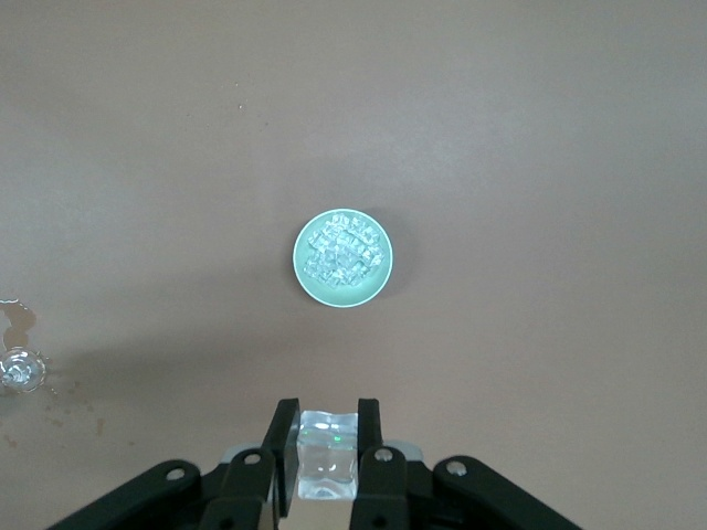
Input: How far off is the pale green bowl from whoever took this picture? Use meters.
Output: I'd estimate 0.601m.
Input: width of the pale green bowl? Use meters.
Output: The pale green bowl: about 0.137m.
